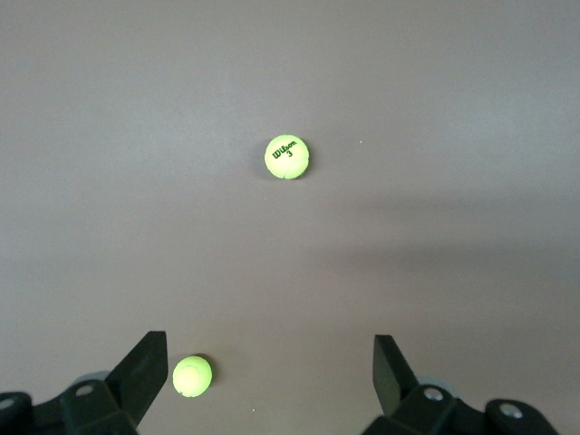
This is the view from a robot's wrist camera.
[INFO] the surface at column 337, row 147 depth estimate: 22.8 in.
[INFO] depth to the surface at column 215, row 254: 24.4 in.
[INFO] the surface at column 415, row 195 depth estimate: 23.1 in.
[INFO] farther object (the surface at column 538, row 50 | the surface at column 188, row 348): The surface at column 188, row 348.
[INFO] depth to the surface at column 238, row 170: 23.4 in.
